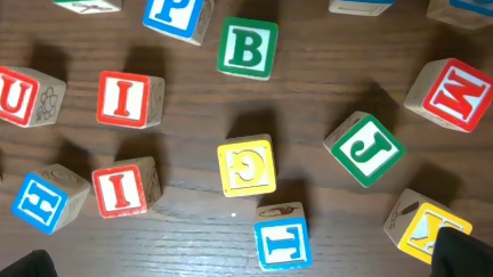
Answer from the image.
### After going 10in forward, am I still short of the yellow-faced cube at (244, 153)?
No.

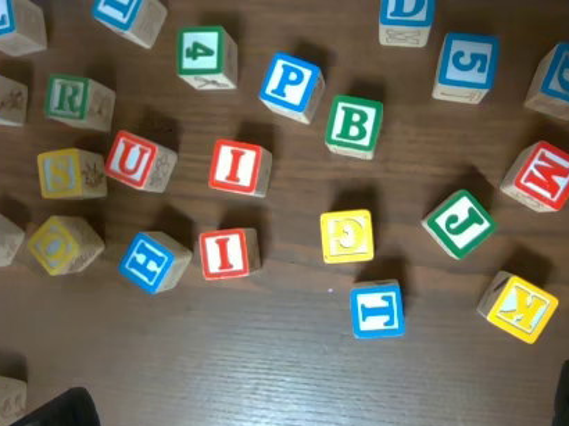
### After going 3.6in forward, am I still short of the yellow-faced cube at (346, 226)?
Yes.

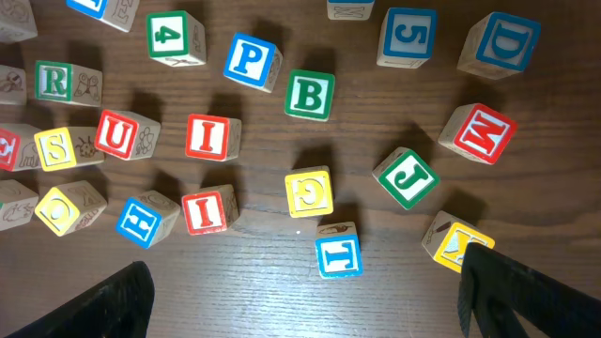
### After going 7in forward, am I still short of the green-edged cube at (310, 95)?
No.

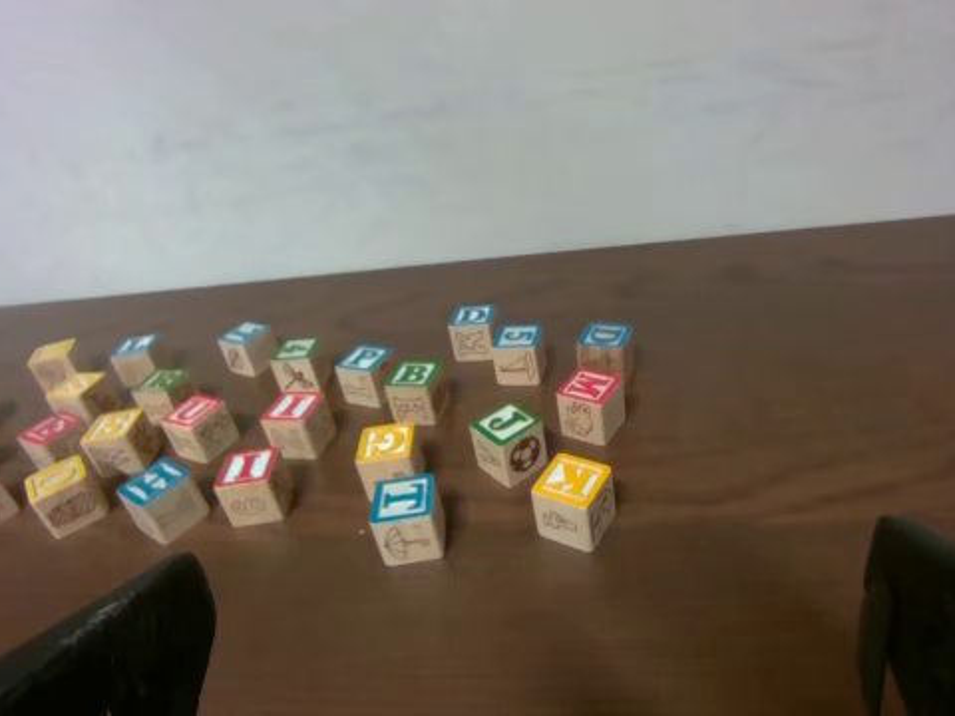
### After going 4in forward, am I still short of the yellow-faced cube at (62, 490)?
Yes.

